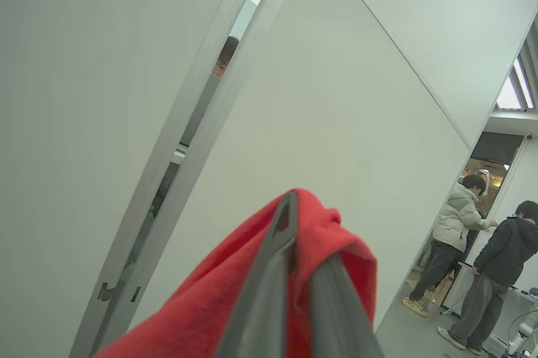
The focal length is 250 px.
The clothing seen at (519, 238) length, in meters?
Answer: 0.58 m.
How much is the width of the clothing seen at (519, 238), in meters?
Answer: 0.33 m.
Depth reading at the clothing seen at (519, 238), in meters?
Answer: 2.00 m.
